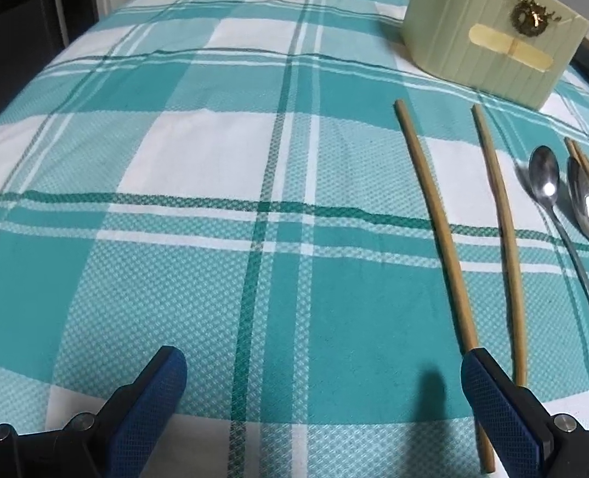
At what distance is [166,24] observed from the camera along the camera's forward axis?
29.5 cm

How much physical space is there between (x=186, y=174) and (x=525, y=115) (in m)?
0.307

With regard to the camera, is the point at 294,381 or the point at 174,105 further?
the point at 174,105

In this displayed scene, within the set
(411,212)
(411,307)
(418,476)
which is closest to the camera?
(418,476)

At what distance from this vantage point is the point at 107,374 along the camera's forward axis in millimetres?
108

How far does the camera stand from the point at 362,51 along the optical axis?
0.913ft

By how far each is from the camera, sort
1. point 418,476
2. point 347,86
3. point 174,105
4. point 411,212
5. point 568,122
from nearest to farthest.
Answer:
1. point 418,476
2. point 411,212
3. point 174,105
4. point 347,86
5. point 568,122

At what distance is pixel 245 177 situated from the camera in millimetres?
170

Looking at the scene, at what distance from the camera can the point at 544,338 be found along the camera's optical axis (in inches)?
5.04

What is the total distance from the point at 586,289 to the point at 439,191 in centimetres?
11.5

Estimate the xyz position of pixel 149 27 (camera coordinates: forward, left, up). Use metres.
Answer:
(0.292, 0.161, 0.231)

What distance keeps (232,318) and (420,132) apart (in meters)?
0.172

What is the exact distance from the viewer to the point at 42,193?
0.155m

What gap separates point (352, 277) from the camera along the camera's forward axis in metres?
0.141

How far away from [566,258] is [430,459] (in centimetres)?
15.2

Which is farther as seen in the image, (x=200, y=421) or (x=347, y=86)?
(x=347, y=86)

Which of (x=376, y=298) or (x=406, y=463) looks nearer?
(x=406, y=463)

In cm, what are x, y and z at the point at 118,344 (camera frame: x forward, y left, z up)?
(11.5, 7.0, -4.0)

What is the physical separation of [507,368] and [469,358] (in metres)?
0.042

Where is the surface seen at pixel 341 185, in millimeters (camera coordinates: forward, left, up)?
(172, -24, 27)

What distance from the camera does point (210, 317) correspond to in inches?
4.96

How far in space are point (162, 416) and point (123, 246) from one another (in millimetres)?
82

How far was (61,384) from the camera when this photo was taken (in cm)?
10.1
